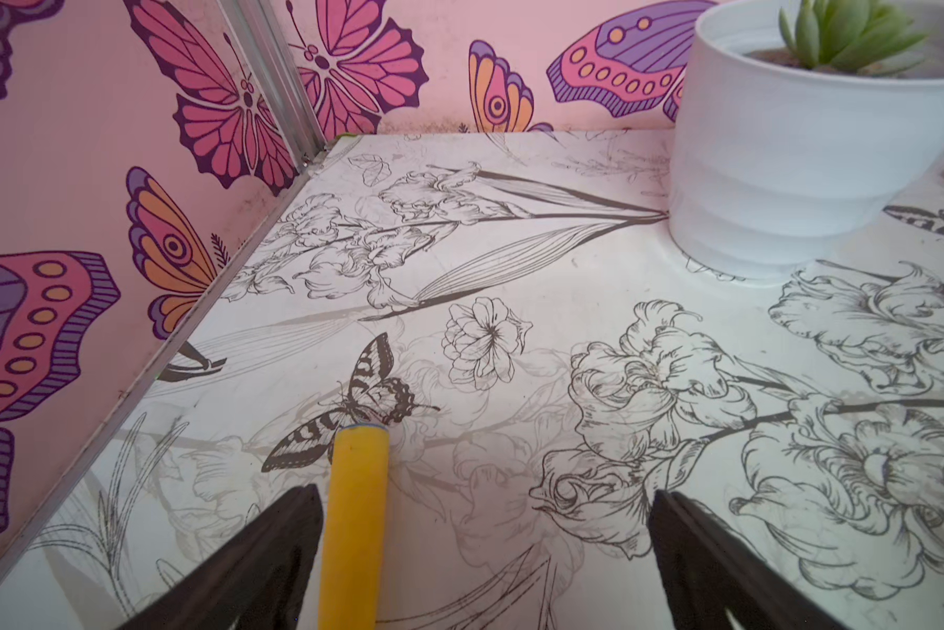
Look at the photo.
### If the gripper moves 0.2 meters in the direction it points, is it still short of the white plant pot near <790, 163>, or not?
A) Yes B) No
B

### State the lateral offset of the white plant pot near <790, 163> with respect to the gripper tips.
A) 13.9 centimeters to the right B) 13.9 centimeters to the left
A

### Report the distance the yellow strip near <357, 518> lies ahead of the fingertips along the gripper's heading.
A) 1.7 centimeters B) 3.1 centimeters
B

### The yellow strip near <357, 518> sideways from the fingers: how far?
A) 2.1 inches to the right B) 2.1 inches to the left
B

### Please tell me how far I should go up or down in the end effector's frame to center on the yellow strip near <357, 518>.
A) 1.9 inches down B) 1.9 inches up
A

